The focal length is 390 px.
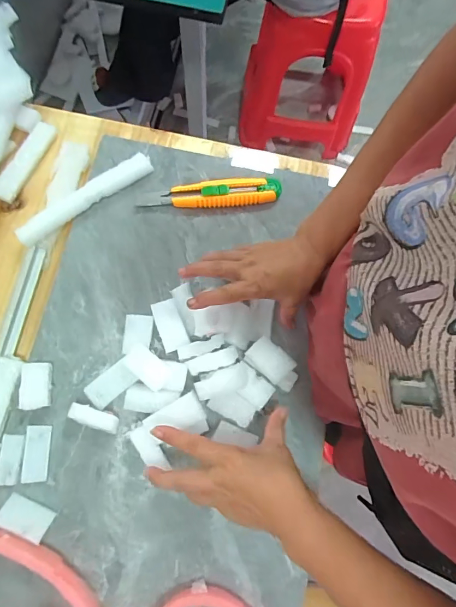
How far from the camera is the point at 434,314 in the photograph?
19.8cm

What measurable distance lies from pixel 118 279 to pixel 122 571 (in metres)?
0.315

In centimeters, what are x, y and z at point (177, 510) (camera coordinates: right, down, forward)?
(-5.5, 22.1, 42.4)

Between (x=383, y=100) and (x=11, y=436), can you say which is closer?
(x=11, y=436)

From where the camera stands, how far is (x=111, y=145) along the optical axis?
524 mm

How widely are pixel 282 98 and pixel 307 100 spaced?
4.27 inches

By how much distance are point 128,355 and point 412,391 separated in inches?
12.12

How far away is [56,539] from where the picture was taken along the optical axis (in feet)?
1.344

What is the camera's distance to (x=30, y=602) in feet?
1.310

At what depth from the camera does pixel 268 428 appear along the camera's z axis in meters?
0.394

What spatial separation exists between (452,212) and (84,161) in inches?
18.57

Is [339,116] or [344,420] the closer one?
[344,420]

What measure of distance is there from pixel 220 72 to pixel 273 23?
48.7 cm

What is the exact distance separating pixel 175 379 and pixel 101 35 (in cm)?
162.0

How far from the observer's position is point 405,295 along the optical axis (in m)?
0.220

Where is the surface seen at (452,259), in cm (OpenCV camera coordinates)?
(11.7, -2.3, 20.0)

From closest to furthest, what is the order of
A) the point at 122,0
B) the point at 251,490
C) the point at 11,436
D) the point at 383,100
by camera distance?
the point at 251,490
the point at 11,436
the point at 122,0
the point at 383,100

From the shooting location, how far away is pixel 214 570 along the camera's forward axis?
411 millimetres

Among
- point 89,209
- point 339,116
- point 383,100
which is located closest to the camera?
point 89,209

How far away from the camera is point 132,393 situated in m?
0.431

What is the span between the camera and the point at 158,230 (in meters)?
0.498

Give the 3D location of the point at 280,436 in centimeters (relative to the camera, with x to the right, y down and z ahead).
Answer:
(5.1, 13.0, 38.4)

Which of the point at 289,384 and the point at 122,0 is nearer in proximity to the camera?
the point at 289,384
